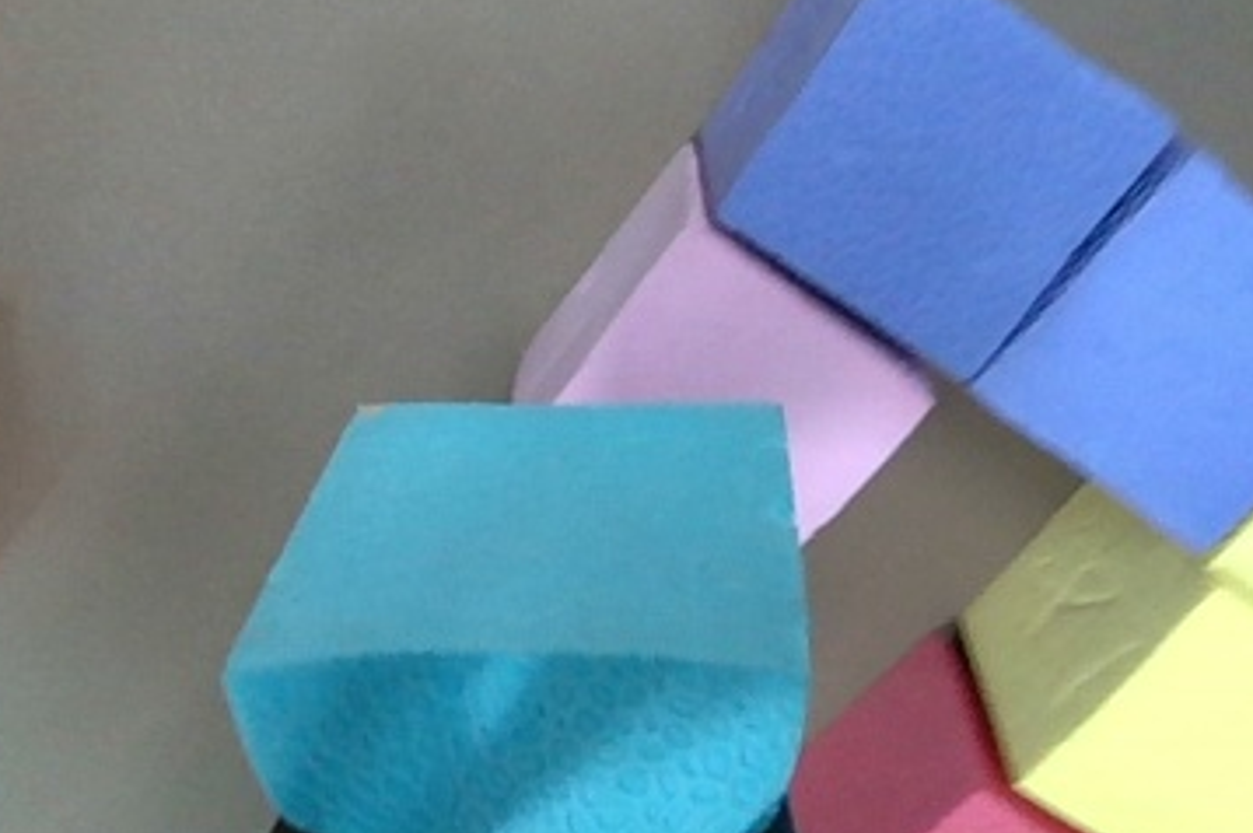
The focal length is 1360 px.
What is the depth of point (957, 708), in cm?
31.3
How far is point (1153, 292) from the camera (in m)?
0.24
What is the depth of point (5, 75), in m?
0.29
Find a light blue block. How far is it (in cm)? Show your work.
Location: (516, 680)
Edge pixels: (246, 745), (799, 745)
Size in pixels = 799 - 246 = 553 px
True size ≈ 5.4 cm
Depth = focal length × true size / size in pixels = 1360 × 5.4 / 553 = 13.3 cm
